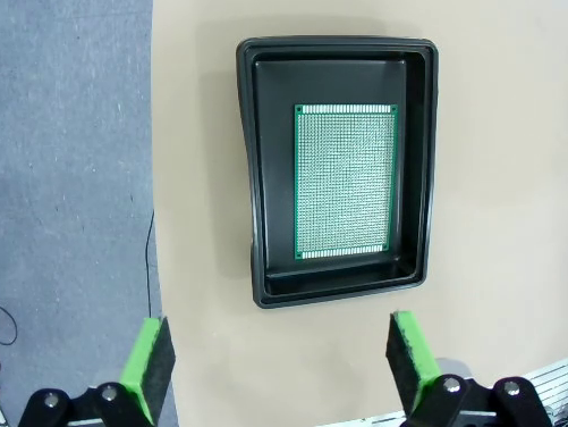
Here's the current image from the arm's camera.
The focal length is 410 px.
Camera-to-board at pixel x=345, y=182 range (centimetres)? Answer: 30.6
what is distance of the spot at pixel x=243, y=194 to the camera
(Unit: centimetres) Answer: 29.7
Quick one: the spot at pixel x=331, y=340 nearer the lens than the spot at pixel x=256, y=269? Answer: no
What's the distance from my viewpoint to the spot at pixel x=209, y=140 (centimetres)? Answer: 28.1
